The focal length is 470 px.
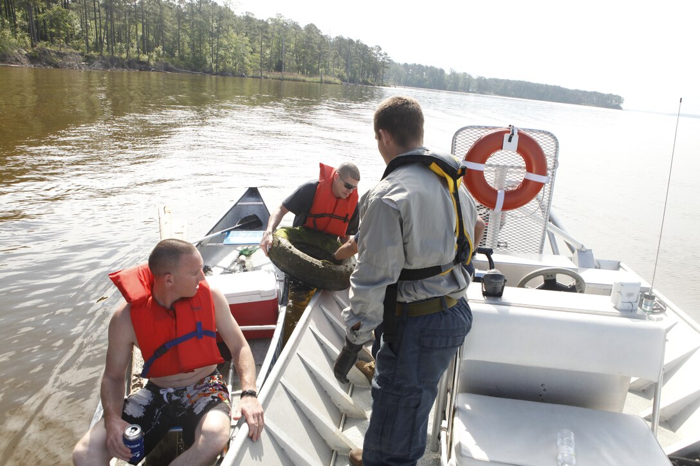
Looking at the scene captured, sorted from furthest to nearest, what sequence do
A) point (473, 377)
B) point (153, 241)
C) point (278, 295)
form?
point (153, 241)
point (278, 295)
point (473, 377)

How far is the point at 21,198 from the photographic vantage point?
8.83 meters

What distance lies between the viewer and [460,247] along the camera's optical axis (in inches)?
79.4

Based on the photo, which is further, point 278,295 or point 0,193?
point 0,193

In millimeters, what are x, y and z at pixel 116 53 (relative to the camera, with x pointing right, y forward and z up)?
(-26652, 54188, 20586)

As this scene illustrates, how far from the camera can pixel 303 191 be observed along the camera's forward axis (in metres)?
4.38

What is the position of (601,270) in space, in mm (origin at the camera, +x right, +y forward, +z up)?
(2071, 3898, -312)

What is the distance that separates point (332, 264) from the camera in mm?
3922

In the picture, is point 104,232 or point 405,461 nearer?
point 405,461

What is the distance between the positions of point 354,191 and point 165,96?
91.7 ft

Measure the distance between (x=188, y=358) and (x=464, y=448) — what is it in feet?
4.58

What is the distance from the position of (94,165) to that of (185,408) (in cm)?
1133

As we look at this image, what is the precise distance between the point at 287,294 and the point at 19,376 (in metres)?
2.65

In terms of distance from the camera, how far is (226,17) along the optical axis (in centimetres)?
7275

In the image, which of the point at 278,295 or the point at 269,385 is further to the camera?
the point at 278,295

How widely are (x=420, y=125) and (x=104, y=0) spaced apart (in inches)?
2755

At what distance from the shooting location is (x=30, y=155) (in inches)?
467

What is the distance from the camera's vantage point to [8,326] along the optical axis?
16.5 ft

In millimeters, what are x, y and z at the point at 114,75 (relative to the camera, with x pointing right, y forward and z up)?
(-20271, 40875, 13588)

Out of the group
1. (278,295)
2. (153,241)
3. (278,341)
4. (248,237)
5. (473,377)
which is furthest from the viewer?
(153,241)

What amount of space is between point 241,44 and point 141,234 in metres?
68.0

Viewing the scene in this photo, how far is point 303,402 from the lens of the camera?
2.74 meters

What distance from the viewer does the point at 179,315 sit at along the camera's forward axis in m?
2.41
